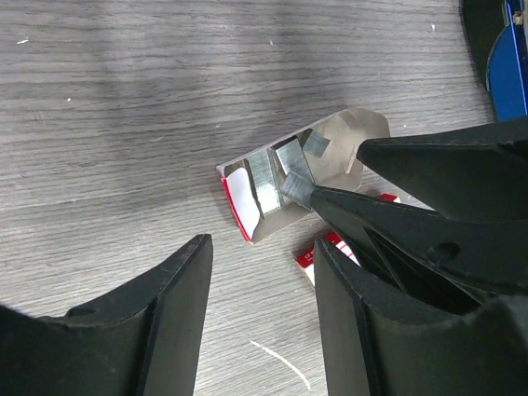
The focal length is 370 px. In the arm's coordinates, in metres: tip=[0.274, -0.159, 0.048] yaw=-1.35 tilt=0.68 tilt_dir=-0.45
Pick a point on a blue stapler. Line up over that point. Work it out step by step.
Blue stapler: pixel (503, 6)
Going straight down, the gripper lands at: (237, 220)
Offset right in the picture ≈ 0.132 m
Offset up in the picture ≈ 0.096 m
Picture right, in the arm's axes = (cos(yaw), sin(yaw)) = (cos(-1.35), sin(-1.35)) = (0.219, -0.976)
Picture up, in the arm's axes = (-sin(yaw), cos(yaw)) = (0.976, 0.219)
Move = offset right * picture right + offset up * picture up = 0.132 * (0.219, -0.976) + 0.096 * (0.976, 0.219) = (0.123, -0.108) m
Target = tip + move = (0.274, -0.159) + (0.123, -0.108) = (0.397, -0.267) m
Distance to move = sqrt(0.123^2 + (-0.108)^2) = 0.164 m
Lined up to begin with (within 0.02 m)? 0.164 >= 0.02, so no
